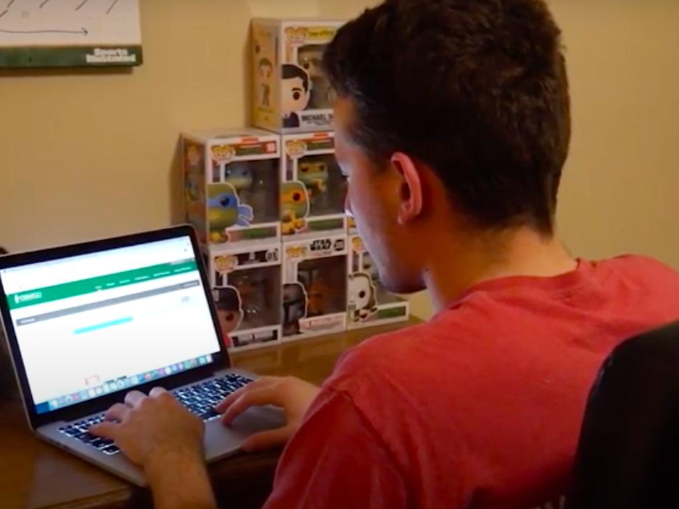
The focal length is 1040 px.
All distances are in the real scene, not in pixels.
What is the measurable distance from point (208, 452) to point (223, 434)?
6 cm

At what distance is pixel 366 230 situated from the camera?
44.4 inches

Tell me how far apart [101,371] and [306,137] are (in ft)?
1.66

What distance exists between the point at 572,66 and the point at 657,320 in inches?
44.8

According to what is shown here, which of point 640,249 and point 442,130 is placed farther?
point 640,249

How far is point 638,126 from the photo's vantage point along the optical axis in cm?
220

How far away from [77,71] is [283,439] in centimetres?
67

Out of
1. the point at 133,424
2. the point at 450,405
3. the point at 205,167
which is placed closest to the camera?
the point at 450,405

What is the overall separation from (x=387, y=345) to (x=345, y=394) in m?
0.06

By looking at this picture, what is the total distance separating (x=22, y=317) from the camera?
55.3 inches

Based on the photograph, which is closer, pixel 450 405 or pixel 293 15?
pixel 450 405

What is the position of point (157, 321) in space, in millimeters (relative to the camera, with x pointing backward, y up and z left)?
(-1526, -98, 265)

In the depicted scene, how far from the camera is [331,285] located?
5.84ft

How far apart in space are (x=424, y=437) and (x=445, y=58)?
0.36 meters

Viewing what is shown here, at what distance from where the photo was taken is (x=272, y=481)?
1337 mm

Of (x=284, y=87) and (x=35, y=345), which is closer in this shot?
(x=35, y=345)

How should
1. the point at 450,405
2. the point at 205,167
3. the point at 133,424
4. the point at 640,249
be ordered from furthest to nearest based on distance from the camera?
the point at 640,249
the point at 205,167
the point at 133,424
the point at 450,405

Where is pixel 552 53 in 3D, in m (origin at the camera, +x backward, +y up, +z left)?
(-1.05, 0.20, -0.21)

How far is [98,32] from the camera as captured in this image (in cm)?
158

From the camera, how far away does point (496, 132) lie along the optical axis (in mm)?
1002

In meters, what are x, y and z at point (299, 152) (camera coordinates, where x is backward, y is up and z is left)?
(-1.68, 0.16, 0.06)

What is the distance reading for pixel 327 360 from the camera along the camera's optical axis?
1.66 m

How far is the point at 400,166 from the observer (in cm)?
103
